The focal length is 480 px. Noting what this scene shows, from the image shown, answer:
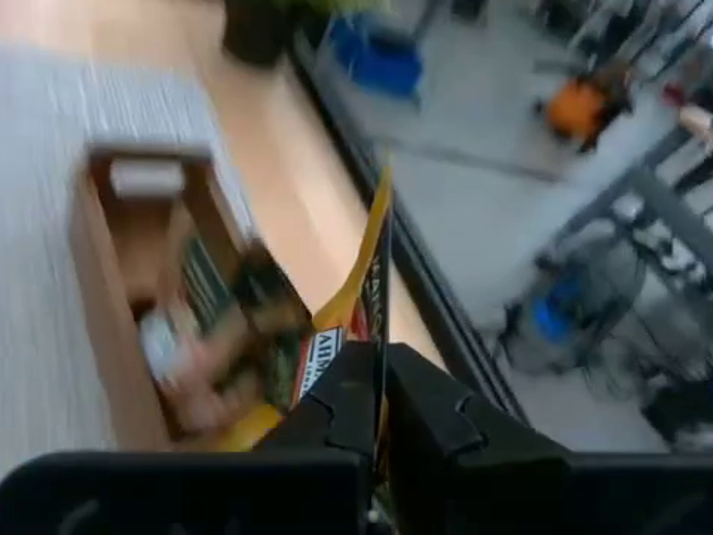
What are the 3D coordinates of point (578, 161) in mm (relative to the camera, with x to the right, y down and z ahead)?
(1507, -725, 3366)

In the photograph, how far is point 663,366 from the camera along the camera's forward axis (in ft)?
7.003

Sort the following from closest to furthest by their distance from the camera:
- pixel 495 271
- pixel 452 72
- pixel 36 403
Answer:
pixel 36 403
pixel 495 271
pixel 452 72

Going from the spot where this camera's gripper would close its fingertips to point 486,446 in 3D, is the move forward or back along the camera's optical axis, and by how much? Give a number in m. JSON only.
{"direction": "back", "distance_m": 0.049}

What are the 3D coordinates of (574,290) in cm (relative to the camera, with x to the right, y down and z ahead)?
(72.0, 7.7, 164.0)

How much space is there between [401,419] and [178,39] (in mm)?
483

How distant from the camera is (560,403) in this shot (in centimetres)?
174.3

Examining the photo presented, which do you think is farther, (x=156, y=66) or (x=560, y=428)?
(x=560, y=428)

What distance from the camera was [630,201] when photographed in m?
2.410

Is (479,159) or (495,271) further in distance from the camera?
(479,159)

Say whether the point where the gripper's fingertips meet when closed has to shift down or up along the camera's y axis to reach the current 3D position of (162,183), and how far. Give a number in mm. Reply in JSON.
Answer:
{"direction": "up", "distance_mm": 69}

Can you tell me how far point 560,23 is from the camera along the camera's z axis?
4634 mm

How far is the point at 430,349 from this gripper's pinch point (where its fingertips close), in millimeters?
253

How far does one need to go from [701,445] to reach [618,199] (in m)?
1.124

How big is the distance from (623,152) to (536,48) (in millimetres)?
1474

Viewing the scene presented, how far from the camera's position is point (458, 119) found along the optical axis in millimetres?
2815

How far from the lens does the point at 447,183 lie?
7.458 ft

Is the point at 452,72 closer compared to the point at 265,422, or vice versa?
the point at 265,422

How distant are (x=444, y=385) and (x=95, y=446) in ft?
0.630

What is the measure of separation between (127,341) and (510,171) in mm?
2755

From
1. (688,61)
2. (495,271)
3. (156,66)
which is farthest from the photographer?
(688,61)

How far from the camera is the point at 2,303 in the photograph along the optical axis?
0.733ft

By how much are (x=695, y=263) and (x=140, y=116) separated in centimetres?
258.8

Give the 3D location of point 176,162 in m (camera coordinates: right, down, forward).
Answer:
(-0.101, -0.058, 0.262)

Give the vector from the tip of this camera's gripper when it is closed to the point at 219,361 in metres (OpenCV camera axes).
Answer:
(-0.055, 0.016, 0.066)

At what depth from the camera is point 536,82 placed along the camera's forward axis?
4052 millimetres

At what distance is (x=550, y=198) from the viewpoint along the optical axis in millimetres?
2748
